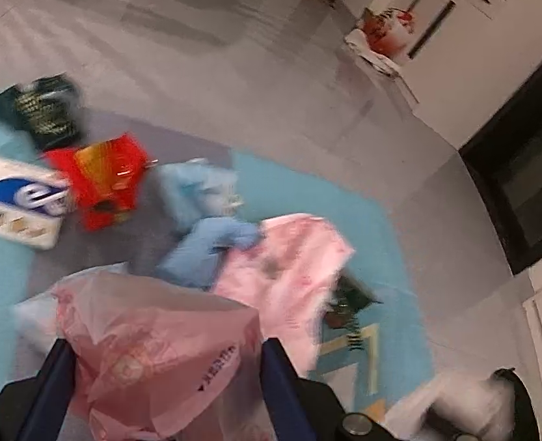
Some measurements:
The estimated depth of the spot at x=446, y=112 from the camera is 222 centimetres.
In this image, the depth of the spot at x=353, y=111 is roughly 167 centimetres.
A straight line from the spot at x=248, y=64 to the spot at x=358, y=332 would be 123 centimetres long.
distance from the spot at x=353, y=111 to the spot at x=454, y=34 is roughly 107 centimetres
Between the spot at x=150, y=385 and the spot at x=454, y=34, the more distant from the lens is the spot at x=454, y=34.
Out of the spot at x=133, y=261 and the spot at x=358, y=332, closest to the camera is the spot at x=133, y=261.
